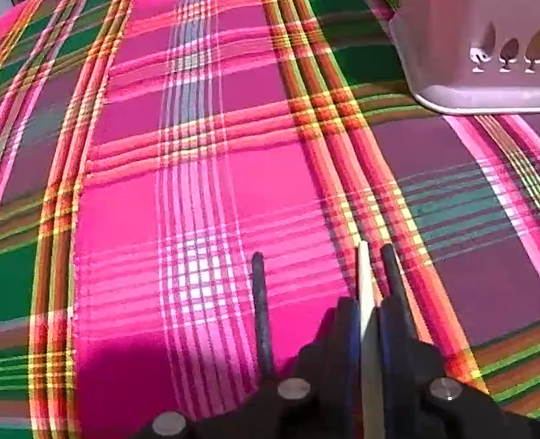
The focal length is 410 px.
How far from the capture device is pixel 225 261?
14.6 centimetres

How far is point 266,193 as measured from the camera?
16.0 cm

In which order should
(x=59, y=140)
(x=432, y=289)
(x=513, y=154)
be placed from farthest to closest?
(x=59, y=140)
(x=513, y=154)
(x=432, y=289)

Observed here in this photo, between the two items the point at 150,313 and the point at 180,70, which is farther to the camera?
the point at 180,70

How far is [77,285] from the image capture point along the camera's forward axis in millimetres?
151

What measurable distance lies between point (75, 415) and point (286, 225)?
0.108 metres

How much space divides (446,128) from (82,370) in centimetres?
17.9

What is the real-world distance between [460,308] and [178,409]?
98mm

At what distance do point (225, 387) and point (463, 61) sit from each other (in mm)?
159

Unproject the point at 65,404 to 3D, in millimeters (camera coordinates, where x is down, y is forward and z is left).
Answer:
(66, 124, 79)

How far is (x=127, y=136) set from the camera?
0.194 metres

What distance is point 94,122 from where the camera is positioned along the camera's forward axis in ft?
0.677

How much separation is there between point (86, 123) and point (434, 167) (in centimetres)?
18.2

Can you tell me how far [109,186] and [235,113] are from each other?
6.9cm

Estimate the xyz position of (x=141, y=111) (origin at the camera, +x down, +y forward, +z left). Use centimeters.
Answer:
(-5.5, 20.4, 7.0)

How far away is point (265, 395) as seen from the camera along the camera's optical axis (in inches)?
3.13

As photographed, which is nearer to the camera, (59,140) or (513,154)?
(513,154)

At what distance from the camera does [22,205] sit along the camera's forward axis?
182 mm

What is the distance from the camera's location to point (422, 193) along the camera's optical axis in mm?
147

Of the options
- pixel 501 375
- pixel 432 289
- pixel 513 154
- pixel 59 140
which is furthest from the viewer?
pixel 59 140

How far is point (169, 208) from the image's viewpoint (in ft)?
0.537

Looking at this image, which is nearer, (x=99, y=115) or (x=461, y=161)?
(x=461, y=161)

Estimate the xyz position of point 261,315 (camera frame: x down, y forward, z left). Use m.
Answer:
(0.032, 0.132, 0.004)
